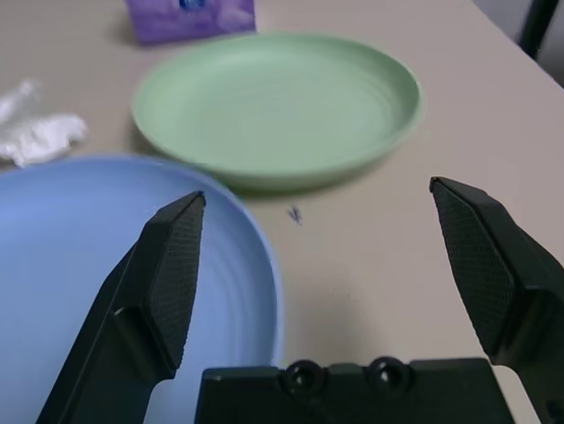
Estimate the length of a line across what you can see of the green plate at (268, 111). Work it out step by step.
Physical span ≈ 18.4 cm
Edge pixels: (133, 111), (420, 111)
Span in the image = 420 − 133 = 287 px
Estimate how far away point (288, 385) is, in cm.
6.2
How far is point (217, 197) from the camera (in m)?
0.206
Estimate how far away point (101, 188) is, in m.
0.226
